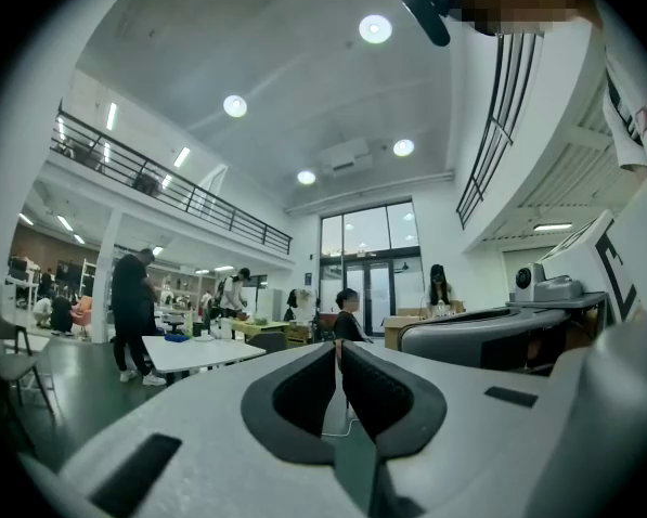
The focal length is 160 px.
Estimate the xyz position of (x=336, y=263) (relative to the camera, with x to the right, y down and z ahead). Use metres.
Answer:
(0.463, 0.174, 5.791)

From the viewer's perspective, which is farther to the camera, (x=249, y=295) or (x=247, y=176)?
(x=249, y=295)

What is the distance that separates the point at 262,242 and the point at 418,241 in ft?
16.283

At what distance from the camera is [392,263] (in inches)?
190.89

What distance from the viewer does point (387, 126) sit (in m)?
3.308

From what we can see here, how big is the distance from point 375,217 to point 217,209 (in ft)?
16.396

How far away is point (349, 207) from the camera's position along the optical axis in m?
5.698

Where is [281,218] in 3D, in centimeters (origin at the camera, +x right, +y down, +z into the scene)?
(-169.5, -162.6, 637.7)

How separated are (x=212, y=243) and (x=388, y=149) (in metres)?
5.329

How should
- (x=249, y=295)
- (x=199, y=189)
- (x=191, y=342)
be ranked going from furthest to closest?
1. (x=249, y=295)
2. (x=199, y=189)
3. (x=191, y=342)

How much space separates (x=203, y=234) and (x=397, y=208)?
576.0 centimetres

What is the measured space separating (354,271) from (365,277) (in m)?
0.445

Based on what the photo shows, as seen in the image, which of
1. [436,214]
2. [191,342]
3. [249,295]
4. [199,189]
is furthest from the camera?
[249,295]

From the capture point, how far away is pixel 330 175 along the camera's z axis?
5139mm

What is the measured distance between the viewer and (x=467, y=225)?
124.76 inches

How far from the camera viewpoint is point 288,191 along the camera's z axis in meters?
5.981

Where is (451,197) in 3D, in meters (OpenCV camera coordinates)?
(3.895, -1.908, 4.039)

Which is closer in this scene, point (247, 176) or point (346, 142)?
point (346, 142)

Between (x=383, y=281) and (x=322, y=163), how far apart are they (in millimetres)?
4159

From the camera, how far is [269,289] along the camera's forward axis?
593.9cm

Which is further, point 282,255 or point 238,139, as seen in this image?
point 282,255

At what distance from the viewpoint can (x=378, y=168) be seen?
4.672 meters

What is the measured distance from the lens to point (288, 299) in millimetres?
5533
